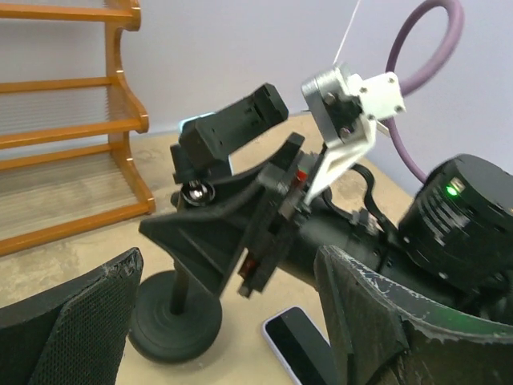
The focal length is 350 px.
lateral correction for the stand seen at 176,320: 81 mm left.
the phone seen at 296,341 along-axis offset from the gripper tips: 89 mm.
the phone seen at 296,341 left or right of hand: Right.
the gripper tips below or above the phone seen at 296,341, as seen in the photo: Above.
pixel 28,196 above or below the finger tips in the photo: Above.
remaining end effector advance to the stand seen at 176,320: 80 mm.
